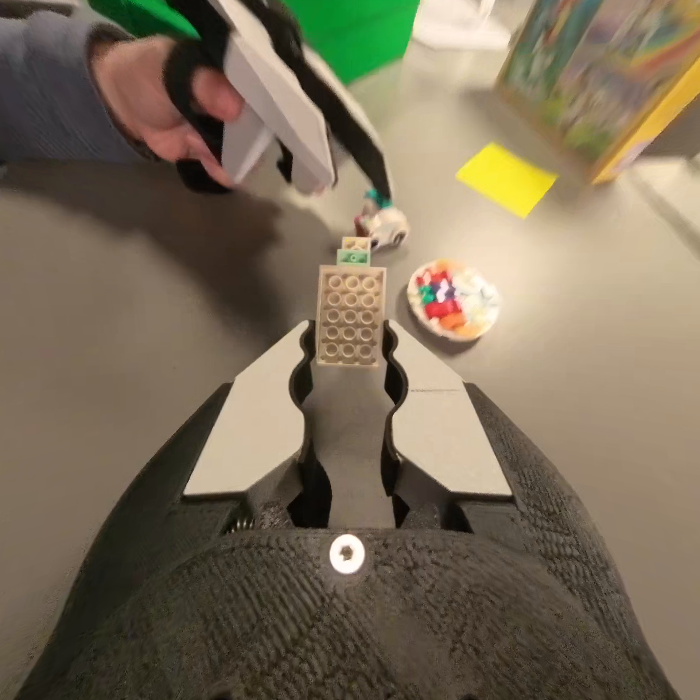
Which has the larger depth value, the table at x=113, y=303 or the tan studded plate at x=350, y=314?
table
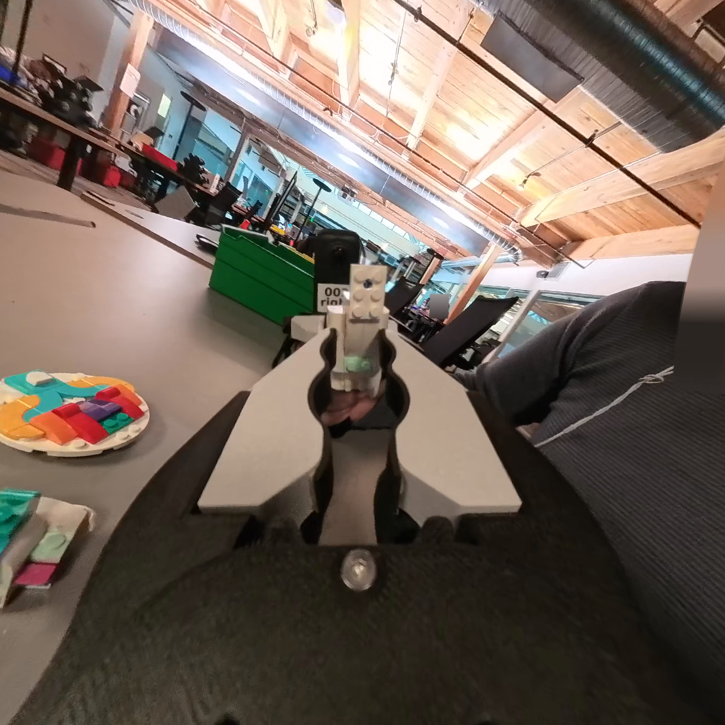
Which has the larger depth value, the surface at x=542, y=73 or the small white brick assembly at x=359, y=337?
surface at x=542, y=73
